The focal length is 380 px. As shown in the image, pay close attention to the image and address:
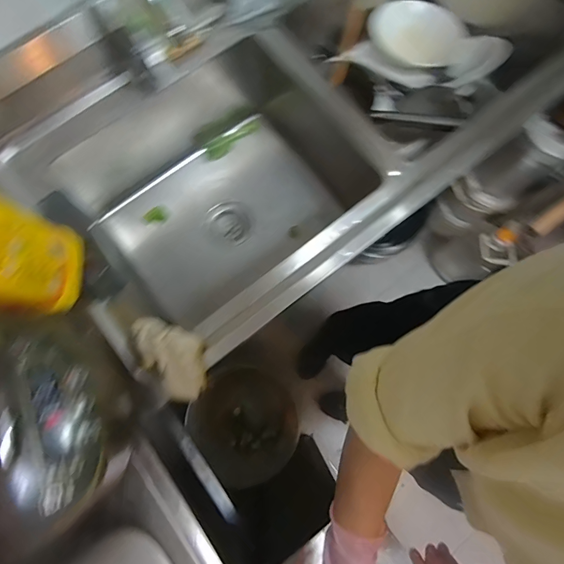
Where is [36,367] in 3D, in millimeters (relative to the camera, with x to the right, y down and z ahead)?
(-262, 90, 395)

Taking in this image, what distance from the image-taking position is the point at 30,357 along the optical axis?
1.297 feet

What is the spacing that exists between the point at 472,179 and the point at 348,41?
53.3 centimetres

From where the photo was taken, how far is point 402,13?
957 millimetres

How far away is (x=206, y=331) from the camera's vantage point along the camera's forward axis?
64.9 centimetres

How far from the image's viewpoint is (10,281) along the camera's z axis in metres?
0.457

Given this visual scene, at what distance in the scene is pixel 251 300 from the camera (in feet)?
2.197

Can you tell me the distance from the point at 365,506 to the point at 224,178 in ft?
2.496

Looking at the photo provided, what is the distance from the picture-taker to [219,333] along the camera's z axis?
25.53 inches

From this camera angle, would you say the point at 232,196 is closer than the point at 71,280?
No

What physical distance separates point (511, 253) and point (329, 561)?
3.469ft

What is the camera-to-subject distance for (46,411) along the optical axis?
1.264 feet

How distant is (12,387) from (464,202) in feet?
3.944

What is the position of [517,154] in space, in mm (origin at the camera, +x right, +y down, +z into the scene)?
(578, -316, 952)

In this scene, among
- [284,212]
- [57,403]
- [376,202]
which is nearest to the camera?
[57,403]

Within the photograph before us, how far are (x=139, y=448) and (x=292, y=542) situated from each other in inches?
16.23

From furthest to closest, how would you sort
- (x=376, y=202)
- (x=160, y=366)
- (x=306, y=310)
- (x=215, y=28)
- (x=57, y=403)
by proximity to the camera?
(x=306, y=310)
(x=215, y=28)
(x=376, y=202)
(x=160, y=366)
(x=57, y=403)

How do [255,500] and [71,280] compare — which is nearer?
[71,280]

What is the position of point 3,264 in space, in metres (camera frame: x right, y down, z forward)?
(-0.334, -0.021, 0.443)

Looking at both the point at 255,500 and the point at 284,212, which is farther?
the point at 284,212

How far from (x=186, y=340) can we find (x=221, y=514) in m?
0.401

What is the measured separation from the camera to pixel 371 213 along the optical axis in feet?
2.185

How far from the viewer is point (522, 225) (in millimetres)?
1160
